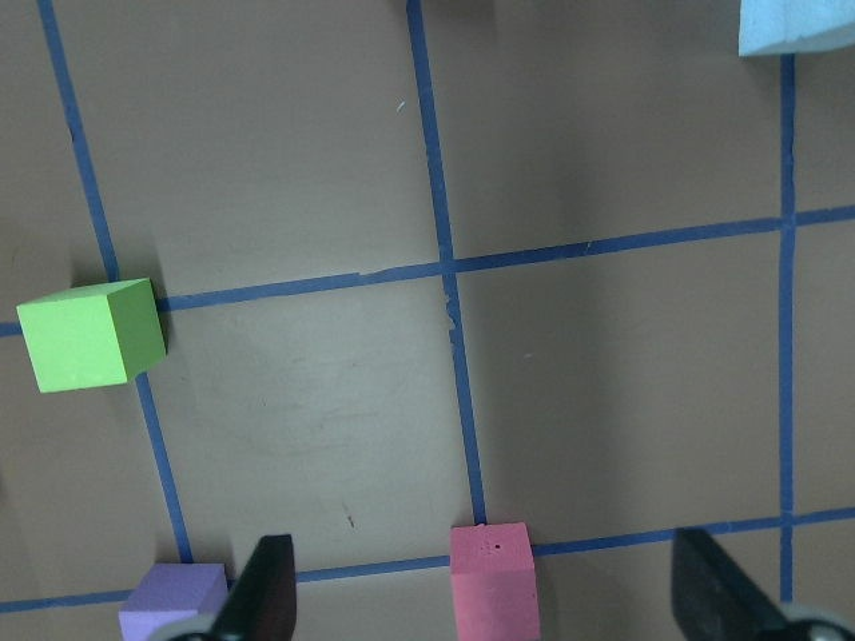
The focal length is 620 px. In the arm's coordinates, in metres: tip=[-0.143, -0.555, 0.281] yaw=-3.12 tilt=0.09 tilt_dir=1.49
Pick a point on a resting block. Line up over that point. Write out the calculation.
Resting block: pixel (494, 588)
Going straight down, the gripper lands at: (454, 318)
Offset right in the picture ≈ 0.026 m
Offset up in the picture ≈ -0.187 m
Picture right, in the arm's axes = (cos(yaw), sin(yaw)) = (cos(-3.12), sin(-3.12)) = (-1.000, -0.022)
Picture up, in the arm's axes = (-sin(yaw), cos(yaw)) = (0.022, -1.000)
Move = offset right × picture right + offset up × picture up = 0.026 × (-1.000, -0.022) + (-0.187) × (0.022, -1.000) = (-0.030, 0.186) m
Goal = tip + move = (-0.143, -0.555) + (-0.030, 0.186) = (-0.173, -0.369) m
Distance to move = √((-0.030)² + 0.186²) = 0.188 m
Already lined up (within 0.02 m)? 0.188 ≥ 0.02, so no
